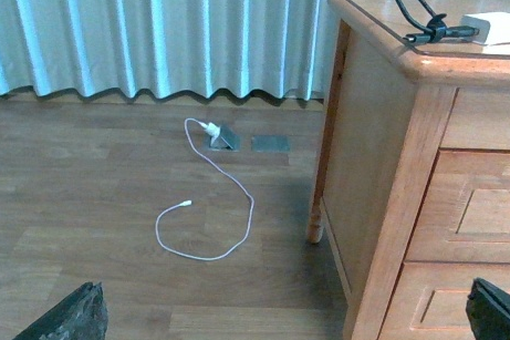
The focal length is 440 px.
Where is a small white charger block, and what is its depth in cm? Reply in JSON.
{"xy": [500, 28], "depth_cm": 41.1}
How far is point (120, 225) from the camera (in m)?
1.052
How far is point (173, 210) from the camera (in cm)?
111.3
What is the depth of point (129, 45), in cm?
161.2
